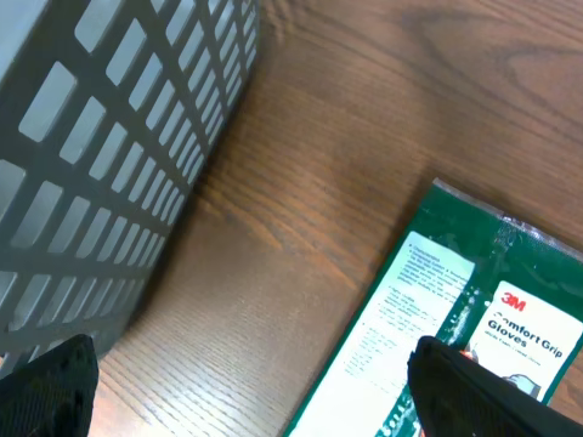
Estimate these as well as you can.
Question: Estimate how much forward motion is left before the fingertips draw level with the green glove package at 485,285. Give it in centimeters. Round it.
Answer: about 16 cm

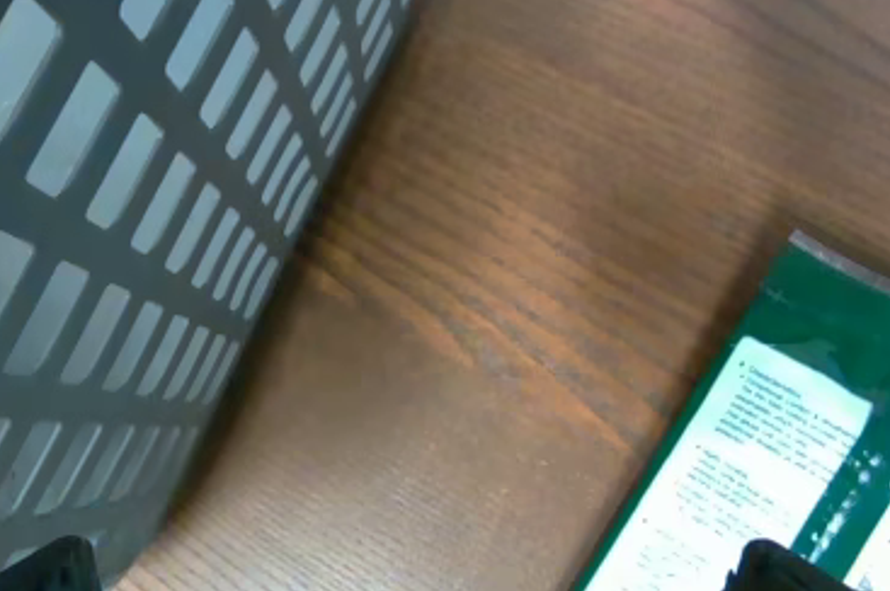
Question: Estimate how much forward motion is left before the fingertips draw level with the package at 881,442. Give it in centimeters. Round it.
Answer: about 16 cm

